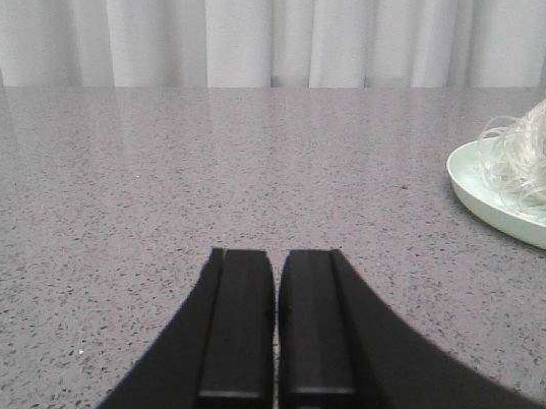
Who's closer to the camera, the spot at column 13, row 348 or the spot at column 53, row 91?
spot at column 13, row 348

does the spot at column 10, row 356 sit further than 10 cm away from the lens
yes

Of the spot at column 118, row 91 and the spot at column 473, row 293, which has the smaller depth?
spot at column 473, row 293

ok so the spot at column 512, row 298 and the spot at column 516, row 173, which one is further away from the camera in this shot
spot at column 516, row 173

